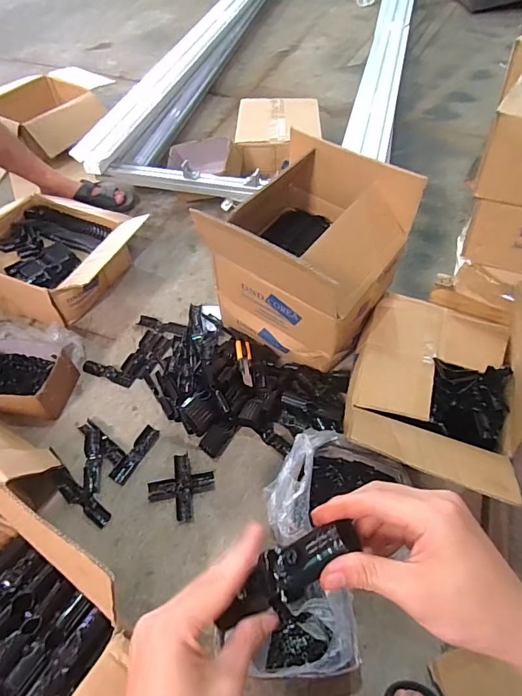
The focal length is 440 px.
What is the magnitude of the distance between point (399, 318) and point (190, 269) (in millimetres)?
596

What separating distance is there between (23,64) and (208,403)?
208.7 cm

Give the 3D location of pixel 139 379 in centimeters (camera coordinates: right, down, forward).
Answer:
(-27.9, 7.3, 100.9)

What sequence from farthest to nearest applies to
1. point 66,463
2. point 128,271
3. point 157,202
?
point 157,202 → point 128,271 → point 66,463

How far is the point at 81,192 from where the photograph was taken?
137.4 cm

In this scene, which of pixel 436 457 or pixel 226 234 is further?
pixel 226 234

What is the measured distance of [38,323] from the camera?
1134mm

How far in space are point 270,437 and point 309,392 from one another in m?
0.130

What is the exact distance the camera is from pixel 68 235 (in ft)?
3.993

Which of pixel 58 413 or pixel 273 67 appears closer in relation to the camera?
pixel 58 413

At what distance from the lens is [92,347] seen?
1.077m

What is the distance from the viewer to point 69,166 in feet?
5.092

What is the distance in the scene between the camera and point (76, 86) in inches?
69.02

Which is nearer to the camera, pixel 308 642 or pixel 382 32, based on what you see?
pixel 308 642

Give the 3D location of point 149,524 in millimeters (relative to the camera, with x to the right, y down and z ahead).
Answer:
(-211, 333, 824)

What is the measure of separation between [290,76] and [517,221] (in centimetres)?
161.6

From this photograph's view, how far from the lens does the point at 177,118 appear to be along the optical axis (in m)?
1.617

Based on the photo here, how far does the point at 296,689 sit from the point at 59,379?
2.377 ft

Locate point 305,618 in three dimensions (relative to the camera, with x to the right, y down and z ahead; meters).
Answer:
(0.071, 0.437, 0.706)

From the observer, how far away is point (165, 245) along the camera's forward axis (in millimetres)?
1310

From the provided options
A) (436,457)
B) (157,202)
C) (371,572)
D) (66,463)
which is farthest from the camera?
(157,202)

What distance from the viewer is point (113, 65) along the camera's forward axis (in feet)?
6.789

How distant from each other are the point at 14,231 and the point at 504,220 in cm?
120.6
